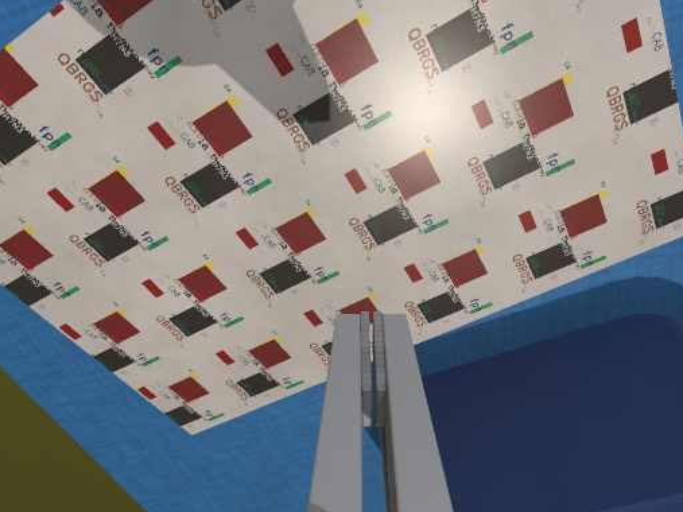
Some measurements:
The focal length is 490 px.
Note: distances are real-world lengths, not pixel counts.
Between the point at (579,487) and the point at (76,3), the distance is 26.3 cm.
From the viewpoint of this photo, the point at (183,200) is 21.1 cm away.
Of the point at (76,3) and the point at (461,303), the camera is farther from the point at (461,303).
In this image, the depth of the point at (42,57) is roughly 17.7 cm.
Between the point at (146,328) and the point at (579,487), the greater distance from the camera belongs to the point at (146,328).
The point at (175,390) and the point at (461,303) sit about 16.8 cm from each other.
